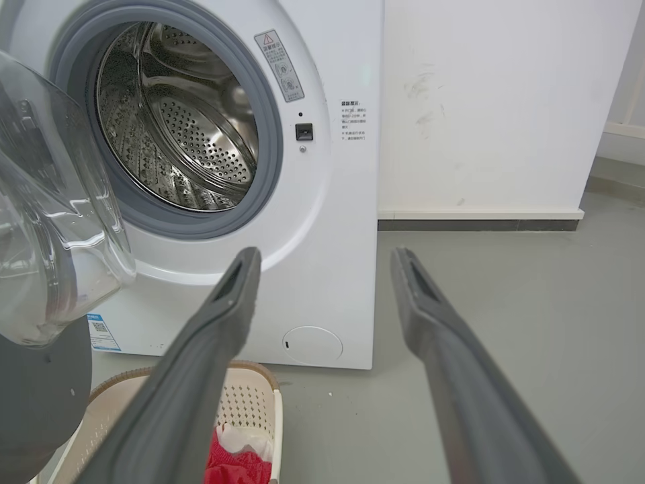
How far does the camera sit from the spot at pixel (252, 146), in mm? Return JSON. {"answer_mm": 821}
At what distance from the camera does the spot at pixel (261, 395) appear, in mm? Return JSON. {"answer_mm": 535}
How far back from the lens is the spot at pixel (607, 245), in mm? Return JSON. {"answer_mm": 989}
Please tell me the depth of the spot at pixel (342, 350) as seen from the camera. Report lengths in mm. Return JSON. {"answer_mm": 620}
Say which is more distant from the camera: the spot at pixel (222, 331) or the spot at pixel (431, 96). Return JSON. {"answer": "spot at pixel (431, 96)"}
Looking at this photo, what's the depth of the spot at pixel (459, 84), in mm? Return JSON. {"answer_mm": 882}
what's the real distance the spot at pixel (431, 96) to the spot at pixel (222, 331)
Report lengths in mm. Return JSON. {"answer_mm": 976}
